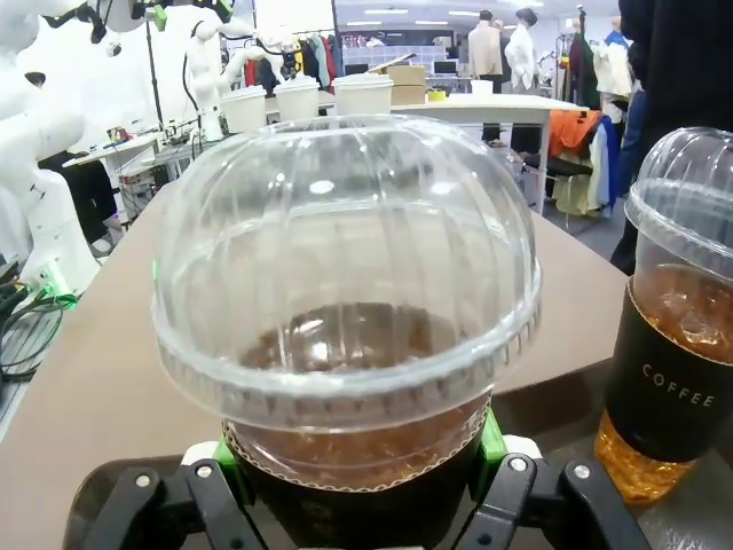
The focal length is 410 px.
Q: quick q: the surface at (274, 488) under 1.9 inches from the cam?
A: No
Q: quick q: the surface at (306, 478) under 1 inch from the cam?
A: No
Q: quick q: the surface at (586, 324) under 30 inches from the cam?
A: Yes
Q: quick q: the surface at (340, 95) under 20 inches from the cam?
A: No
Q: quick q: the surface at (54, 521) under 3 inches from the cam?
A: No
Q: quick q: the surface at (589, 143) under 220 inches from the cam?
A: Yes
